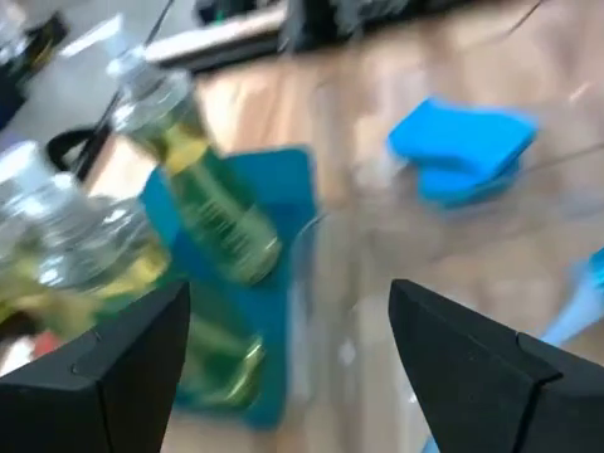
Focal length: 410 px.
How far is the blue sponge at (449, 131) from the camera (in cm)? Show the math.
True size ≈ 10.6 cm
Opposite edges: (406, 117), (518, 155)
Apparent size = √((518 - 406)² + (155 - 117)²) = 118 px
Distance from the camera = focal length × true size / apparent size = 410 × 10.6 / 118 = 36.8 cm
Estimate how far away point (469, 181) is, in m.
0.342
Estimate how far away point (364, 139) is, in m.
0.478
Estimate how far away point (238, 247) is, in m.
0.360
